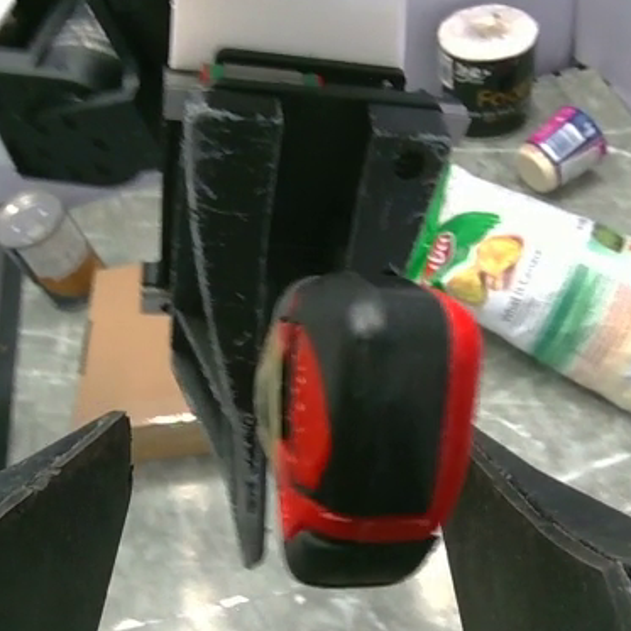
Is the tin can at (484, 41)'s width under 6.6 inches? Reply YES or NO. YES.
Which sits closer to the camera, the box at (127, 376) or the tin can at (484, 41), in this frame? box
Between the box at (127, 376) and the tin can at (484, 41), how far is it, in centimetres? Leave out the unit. 48.9
